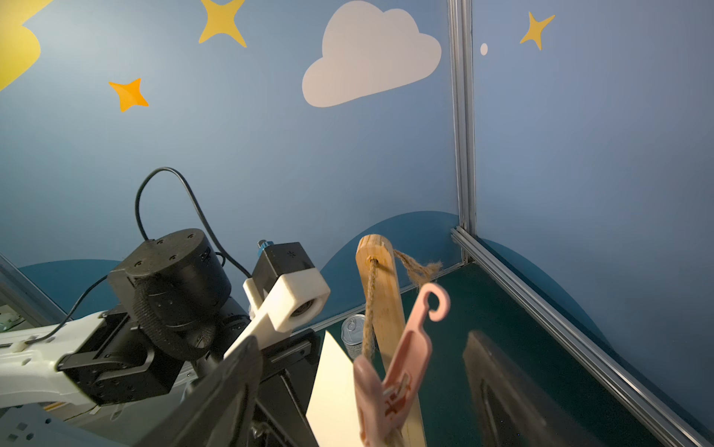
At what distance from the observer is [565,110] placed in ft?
1.241

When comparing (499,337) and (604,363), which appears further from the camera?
(499,337)

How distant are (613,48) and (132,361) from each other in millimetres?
586

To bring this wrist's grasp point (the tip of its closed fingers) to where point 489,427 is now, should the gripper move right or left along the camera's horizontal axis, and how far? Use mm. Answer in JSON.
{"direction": "right", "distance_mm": 41}

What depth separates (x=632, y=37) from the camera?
282 millimetres

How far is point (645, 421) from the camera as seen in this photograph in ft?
1.175

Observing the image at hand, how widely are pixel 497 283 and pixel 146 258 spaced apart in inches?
28.77

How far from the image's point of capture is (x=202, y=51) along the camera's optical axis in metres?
0.435

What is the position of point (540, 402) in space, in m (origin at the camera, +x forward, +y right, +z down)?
(0.062, 0.045, 0.045)

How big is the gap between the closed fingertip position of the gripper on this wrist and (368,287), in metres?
0.083

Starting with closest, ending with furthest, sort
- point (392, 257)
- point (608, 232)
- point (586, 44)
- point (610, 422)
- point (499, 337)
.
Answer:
1. point (392, 257)
2. point (586, 44)
3. point (608, 232)
4. point (610, 422)
5. point (499, 337)

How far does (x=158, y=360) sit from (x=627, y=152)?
1.827ft

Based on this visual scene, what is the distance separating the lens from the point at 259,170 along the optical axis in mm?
532

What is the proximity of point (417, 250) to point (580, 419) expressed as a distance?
1.401ft

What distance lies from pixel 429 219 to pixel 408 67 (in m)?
0.360

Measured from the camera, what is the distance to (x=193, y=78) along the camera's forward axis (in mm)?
446

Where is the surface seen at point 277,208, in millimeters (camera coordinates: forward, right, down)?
(573, -184, -3)

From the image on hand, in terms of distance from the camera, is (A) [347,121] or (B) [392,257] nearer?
(B) [392,257]

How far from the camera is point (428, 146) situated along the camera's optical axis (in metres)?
0.609

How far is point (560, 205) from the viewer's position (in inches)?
17.11

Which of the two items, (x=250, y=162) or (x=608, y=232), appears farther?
(x=250, y=162)

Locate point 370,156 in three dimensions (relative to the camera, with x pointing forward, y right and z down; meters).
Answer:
(0.581, 0.030, -0.116)

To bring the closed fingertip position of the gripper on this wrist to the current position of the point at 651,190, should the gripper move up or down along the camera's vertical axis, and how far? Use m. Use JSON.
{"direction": "up", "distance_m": 0.072}

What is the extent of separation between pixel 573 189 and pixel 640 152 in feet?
0.339

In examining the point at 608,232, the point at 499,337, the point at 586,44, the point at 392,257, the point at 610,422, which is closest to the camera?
the point at 392,257

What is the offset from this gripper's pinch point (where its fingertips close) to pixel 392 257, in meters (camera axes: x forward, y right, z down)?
(0.085, 0.025, -0.019)

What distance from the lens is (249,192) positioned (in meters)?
0.544
